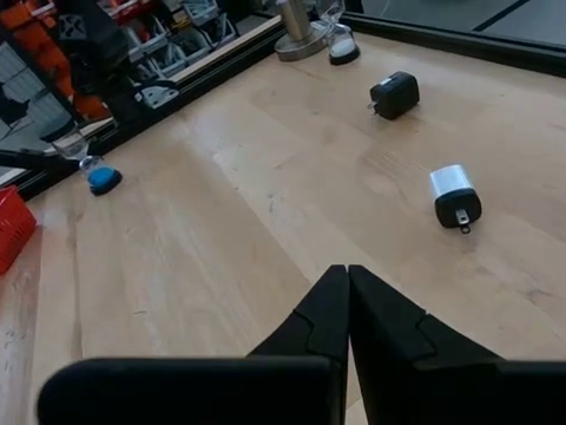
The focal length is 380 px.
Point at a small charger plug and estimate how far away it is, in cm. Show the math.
Pixel: (394, 95)
Endpoints: (374, 109), (416, 81)
Span in pixels = sqrt((416 - 374)**2 + (109 - 81)**2) = 50 px
True span ~ 4.9 cm
Distance = focal length * true span / span in pixels = 380 * 4.9 / 50 = 37.2 cm
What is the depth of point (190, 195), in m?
0.435
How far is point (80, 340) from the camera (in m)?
0.331
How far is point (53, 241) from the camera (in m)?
0.474
